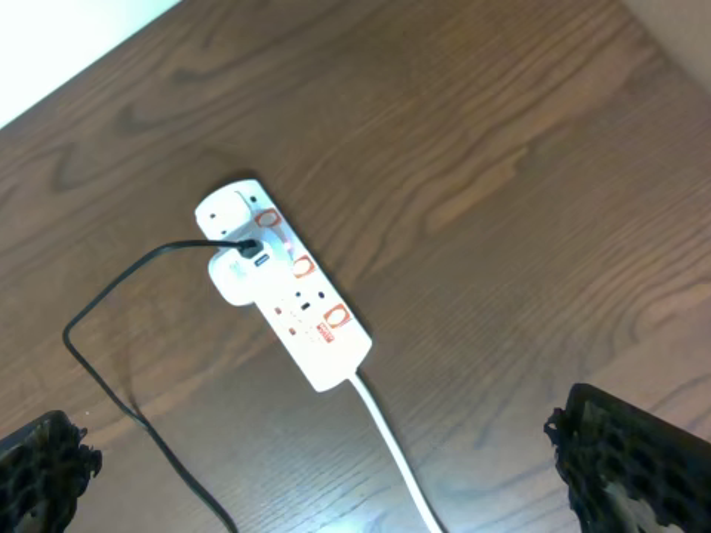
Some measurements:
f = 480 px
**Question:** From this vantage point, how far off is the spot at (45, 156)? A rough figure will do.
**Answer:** 48 cm

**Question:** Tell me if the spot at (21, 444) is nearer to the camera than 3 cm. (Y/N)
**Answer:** N

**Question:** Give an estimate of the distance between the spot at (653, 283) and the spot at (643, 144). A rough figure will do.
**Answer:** 13 cm

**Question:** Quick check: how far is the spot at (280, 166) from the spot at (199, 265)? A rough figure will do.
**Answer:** 13 cm

